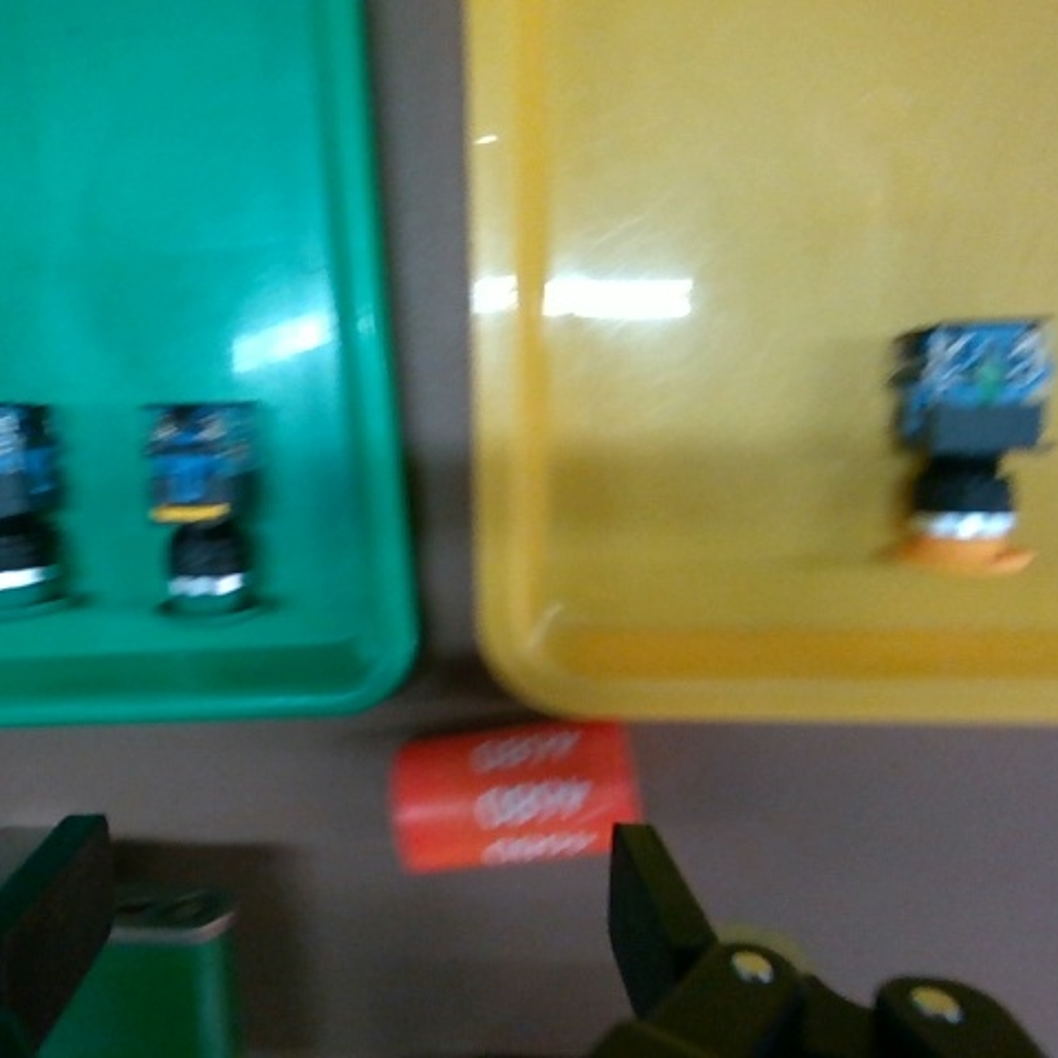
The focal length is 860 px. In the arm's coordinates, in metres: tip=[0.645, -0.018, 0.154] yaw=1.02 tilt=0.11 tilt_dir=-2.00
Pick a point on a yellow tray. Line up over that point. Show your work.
Yellow tray: at (730, 197)
Going straight down, the gripper lands at: (438, 637)
Offset right in the image ≈ 0.099 m
Offset up in the image ≈ 0.154 m
Image right, in the arm's axes = (cos(yaw), sin(yaw)) = (cos(1.02), sin(1.02)) = (0.523, 0.852)
Image up, in the arm's axes = (-sin(yaw), cos(yaw)) = (-0.852, 0.523)
Move = offset right * image right + offset up * image up = 0.099 * (0.523, 0.852) + 0.154 * (-0.852, 0.523) = (-0.079, 0.165) m
New position = tip + move = (0.645, -0.018) + (-0.079, 0.165) = (0.566, 0.147) m
Length of the move = sqrt((-0.079)^2 + 0.165^2) = 0.183 m
Already lined up (within 0.02 m)? 0.183 >= 0.02, so no
